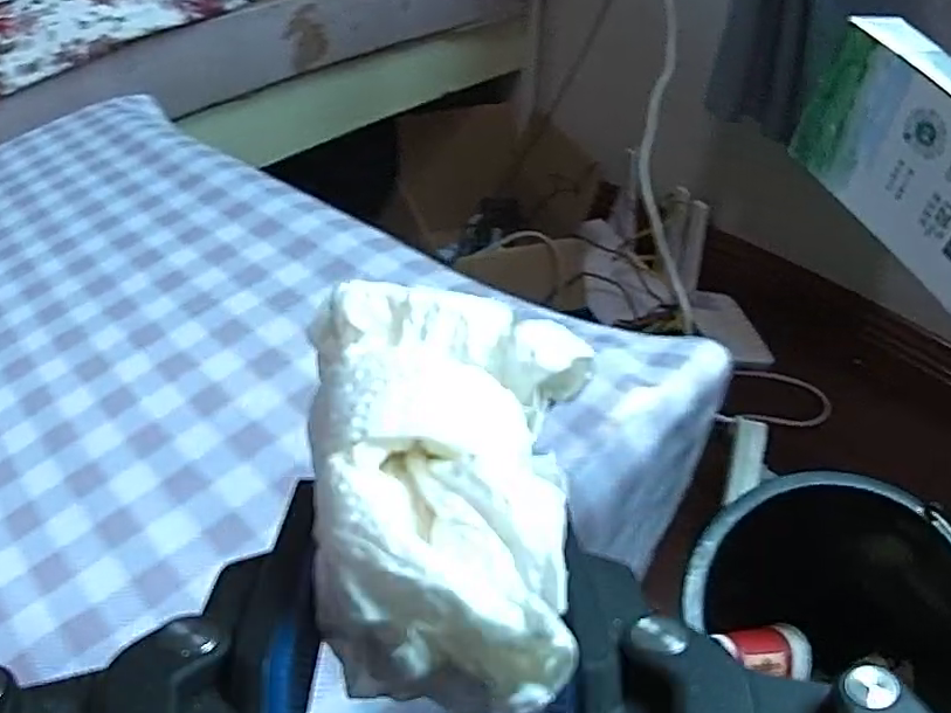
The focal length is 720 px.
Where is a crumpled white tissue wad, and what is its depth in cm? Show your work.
Position in the image: (446, 495)
Edges: (316, 492), (567, 505)
Size in pixels = sqrt((567 - 316)^2 + (505 - 492)^2) = 251 px
Actual size: about 3.4 cm
Depth = focal length * actual size / size in pixels = 720 * 3.4 / 251 = 9.8 cm
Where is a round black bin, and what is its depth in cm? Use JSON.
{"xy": [841, 577], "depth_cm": 48.2}
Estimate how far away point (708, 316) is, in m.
0.92
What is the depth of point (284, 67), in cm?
77.0
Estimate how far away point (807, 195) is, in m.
0.89
